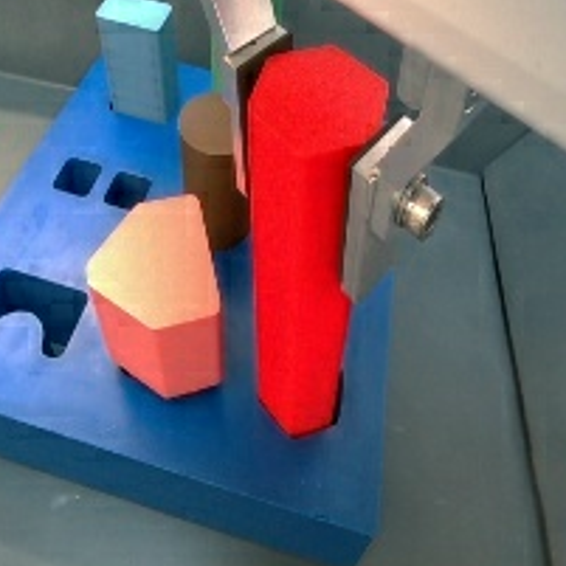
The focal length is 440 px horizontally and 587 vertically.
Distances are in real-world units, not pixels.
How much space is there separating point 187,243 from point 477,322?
217 millimetres

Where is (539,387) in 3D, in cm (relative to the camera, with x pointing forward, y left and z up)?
(26.7, -15.9, -4.9)

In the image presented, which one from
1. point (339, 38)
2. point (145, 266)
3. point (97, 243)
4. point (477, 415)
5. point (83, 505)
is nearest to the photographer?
point (145, 266)

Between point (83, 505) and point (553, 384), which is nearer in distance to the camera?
point (83, 505)

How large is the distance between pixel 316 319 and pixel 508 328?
21.0 cm

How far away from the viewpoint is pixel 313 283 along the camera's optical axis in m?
0.141

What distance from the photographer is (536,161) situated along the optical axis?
0.341m

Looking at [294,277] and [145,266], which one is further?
[145,266]

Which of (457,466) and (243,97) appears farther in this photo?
(457,466)

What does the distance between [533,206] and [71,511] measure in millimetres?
340

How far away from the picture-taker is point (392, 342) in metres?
0.291

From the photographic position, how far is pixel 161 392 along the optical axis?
189 mm

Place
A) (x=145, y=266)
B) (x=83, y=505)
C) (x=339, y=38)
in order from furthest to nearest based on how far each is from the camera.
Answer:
1. (x=339, y=38)
2. (x=83, y=505)
3. (x=145, y=266)

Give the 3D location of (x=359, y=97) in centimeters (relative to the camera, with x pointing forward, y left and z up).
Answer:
(12.6, -2.2, 3.9)

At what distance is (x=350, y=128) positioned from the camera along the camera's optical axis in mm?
118

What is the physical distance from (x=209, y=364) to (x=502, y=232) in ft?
0.847

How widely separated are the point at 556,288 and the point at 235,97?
25.0 centimetres

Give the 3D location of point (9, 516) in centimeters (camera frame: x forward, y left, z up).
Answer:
(21.8, 13.7, -8.8)

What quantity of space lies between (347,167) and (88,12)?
1.096ft

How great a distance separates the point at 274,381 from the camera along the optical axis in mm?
184

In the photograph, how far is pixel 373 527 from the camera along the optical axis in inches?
7.18

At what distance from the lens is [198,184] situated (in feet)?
0.748

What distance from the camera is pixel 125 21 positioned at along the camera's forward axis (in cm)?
26.5
